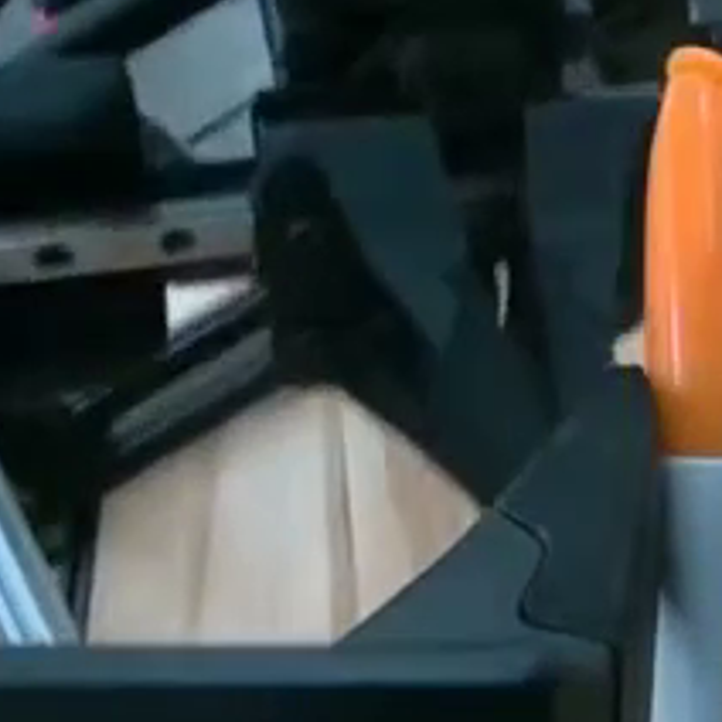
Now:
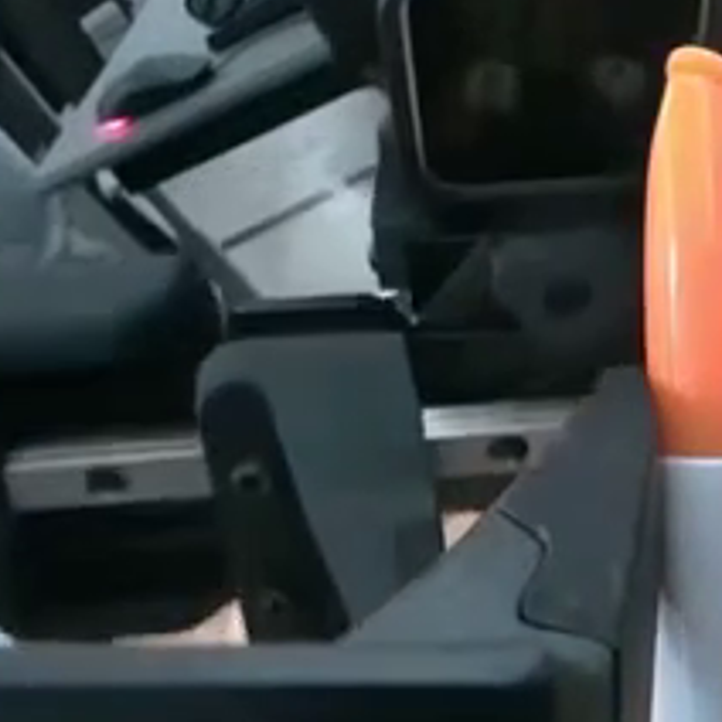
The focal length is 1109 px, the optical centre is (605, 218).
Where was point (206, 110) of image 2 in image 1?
out of view
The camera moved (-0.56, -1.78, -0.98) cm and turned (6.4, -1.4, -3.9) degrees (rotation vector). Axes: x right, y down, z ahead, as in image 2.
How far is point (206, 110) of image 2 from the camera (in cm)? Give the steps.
In image 1: out of view, so can't triangulate
Depth ≈ 98.3 cm
